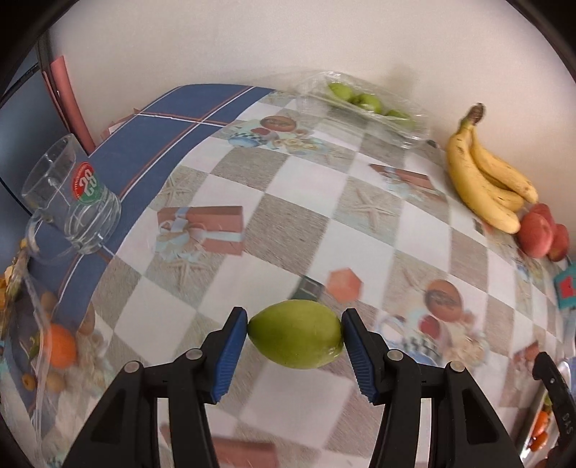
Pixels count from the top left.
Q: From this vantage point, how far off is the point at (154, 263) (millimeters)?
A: 173 millimeters
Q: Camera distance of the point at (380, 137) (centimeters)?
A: 27.7 centimeters
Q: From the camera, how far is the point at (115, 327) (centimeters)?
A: 14.4 centimeters
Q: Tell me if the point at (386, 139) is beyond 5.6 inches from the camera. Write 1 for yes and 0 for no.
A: 1
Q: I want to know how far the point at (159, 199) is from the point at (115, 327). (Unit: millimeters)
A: 139 millimeters
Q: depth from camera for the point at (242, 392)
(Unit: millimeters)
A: 135 millimeters
